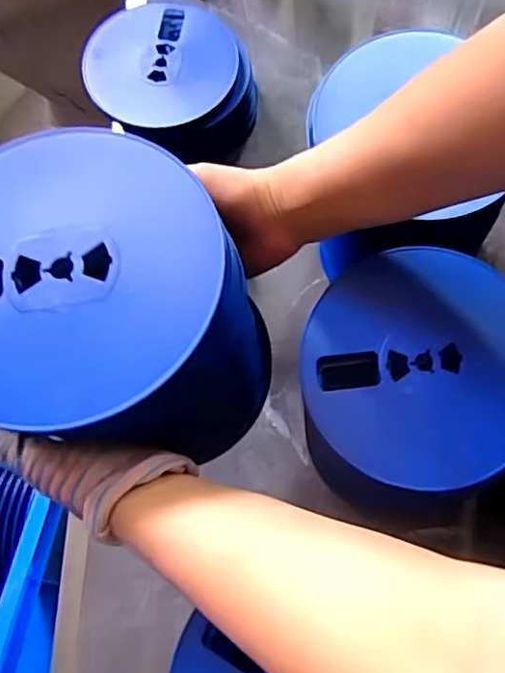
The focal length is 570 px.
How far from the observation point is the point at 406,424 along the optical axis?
382 millimetres

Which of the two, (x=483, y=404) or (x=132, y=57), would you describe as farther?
(x=132, y=57)

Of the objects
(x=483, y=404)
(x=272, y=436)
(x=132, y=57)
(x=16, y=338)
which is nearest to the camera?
(x=16, y=338)

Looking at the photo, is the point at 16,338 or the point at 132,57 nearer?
the point at 16,338

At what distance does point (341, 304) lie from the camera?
1.345 ft

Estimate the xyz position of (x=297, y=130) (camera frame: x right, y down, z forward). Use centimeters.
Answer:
(6.1, -25.5, 72.0)

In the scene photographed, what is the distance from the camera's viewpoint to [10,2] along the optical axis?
0.902 m

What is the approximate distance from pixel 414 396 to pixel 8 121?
1274 millimetres

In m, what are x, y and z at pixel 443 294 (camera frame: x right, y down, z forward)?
(0.143, -0.030, 0.407)

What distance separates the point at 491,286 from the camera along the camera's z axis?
405 mm

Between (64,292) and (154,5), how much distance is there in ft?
1.730

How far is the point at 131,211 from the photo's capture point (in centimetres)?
32.8

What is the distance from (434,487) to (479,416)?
60 mm

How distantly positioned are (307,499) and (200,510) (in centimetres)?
33.1

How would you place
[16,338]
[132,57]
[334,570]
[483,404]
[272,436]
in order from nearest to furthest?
[334,570] < [16,338] < [483,404] < [272,436] < [132,57]

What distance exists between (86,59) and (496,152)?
55.2 cm

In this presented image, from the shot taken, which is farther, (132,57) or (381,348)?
(132,57)

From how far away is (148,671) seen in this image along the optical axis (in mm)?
583

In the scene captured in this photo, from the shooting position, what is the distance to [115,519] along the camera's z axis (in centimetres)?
32.8

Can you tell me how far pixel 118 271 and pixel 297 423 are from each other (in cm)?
35.1

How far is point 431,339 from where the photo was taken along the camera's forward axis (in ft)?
1.297

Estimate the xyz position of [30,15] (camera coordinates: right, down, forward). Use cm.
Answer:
(-32.6, -48.0, 92.4)

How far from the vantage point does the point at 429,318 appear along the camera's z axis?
1.317 feet
